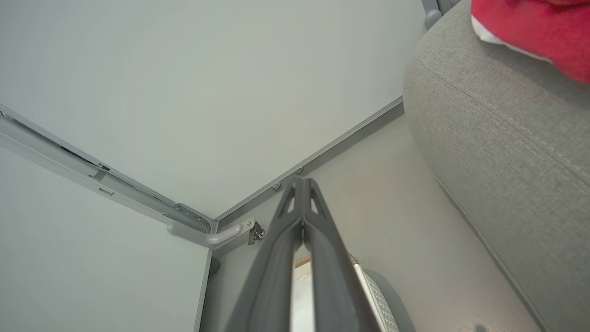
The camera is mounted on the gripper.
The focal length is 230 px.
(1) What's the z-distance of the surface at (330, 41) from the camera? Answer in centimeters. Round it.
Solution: 53 centimeters
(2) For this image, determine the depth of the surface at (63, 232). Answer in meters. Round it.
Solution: 0.50 meters
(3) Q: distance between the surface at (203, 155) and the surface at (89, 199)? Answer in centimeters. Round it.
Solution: 31 centimeters
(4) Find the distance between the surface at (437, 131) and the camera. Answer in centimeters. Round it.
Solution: 27 centimeters
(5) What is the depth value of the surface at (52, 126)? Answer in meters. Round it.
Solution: 0.57 meters
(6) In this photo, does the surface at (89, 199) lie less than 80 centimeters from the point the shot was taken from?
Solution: yes
